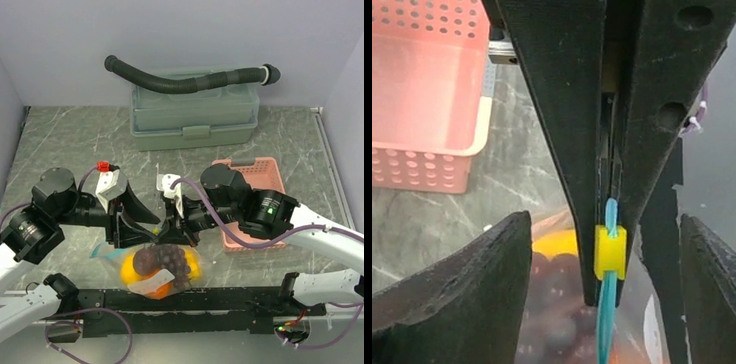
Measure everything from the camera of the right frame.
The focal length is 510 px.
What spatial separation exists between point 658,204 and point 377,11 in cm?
35.9

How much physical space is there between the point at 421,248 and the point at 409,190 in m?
0.06

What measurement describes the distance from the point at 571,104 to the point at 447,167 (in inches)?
13.24

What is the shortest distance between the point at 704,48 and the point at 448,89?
482 millimetres

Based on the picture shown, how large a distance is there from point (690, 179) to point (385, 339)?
20.59 inches

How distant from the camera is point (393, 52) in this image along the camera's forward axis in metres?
0.58

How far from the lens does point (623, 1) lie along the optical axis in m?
0.11

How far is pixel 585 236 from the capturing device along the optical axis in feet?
0.52

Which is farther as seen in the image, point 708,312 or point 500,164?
point 500,164

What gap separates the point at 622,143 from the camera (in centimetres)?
13.7

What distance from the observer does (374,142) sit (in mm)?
424

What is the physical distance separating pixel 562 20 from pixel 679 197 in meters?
0.46

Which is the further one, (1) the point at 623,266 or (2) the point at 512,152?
(2) the point at 512,152

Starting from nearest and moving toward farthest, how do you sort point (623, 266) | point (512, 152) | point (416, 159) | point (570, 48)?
point (570, 48) → point (623, 266) → point (416, 159) → point (512, 152)

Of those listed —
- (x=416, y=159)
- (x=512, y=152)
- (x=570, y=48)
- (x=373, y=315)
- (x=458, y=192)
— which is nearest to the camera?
(x=373, y=315)

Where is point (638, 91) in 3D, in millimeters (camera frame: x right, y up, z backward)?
(21, 22, -124)

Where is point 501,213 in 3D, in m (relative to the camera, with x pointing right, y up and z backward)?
(-0.048, -0.030, -0.503)

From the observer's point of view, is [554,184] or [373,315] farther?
[554,184]

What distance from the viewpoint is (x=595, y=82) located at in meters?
0.12

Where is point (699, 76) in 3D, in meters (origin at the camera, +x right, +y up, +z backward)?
(0.035, 0.025, -0.118)

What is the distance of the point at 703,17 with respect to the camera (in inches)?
4.10

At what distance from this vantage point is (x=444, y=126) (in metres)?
0.54

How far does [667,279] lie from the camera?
0.49 meters
